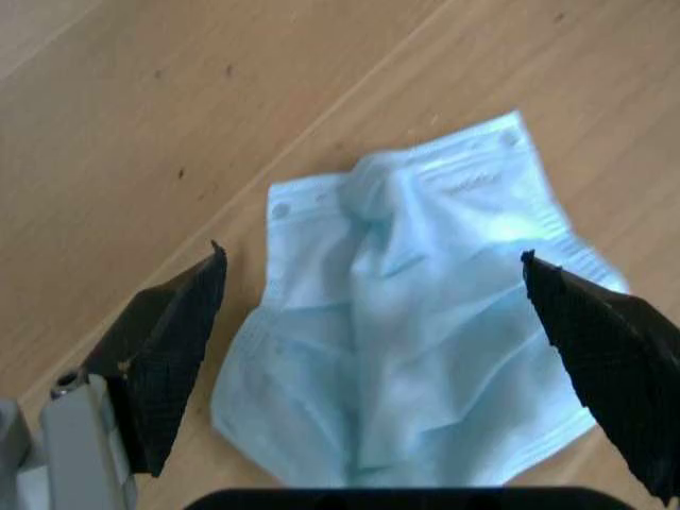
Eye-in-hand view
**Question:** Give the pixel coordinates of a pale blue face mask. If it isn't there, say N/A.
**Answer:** column 415, row 329

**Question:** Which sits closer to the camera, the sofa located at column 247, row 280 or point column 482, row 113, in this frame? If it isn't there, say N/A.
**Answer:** N/A

